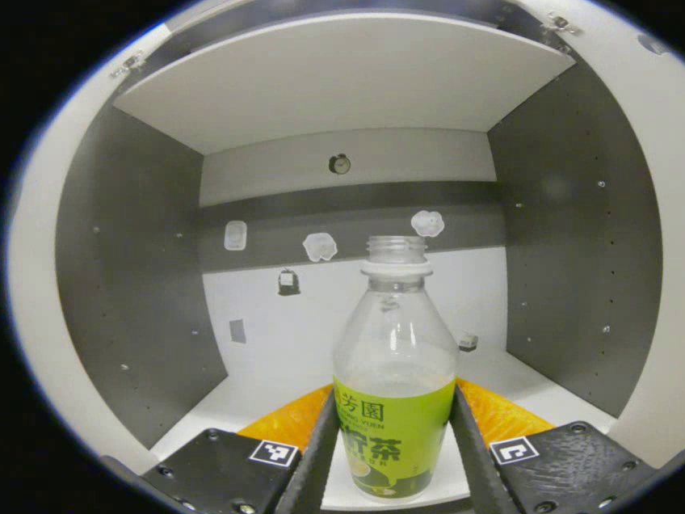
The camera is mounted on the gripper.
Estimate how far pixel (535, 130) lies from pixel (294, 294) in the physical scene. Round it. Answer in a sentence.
I'd say 40 centimetres.
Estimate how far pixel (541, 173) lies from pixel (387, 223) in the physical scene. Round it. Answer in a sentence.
I'd say 22 centimetres.
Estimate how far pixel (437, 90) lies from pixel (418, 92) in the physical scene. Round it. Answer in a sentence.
I'd say 2 centimetres.
